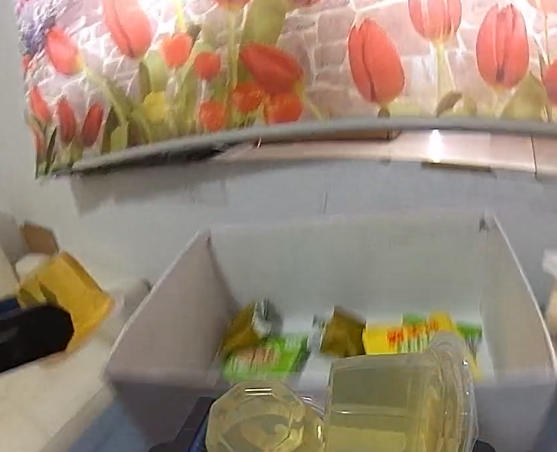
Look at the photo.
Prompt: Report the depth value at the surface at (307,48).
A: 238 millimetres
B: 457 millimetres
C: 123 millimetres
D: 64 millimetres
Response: B

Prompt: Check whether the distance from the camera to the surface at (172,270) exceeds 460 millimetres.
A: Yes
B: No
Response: B

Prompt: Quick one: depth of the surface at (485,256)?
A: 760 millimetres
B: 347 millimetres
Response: B

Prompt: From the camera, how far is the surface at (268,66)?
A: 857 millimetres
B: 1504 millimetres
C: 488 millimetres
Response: C

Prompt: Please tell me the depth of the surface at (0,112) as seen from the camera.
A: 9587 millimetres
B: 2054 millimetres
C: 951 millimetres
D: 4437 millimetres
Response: C

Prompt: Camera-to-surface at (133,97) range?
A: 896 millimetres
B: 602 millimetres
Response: B

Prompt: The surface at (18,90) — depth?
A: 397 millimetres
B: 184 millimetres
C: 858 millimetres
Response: C

